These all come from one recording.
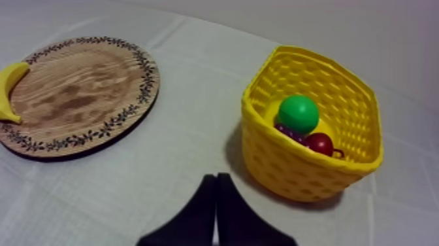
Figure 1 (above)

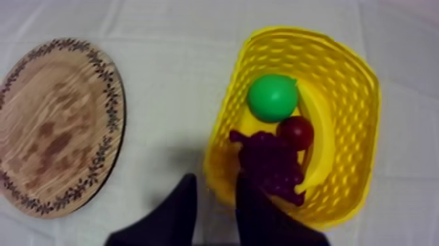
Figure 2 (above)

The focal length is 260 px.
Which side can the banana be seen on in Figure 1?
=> left
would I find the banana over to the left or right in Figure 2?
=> right
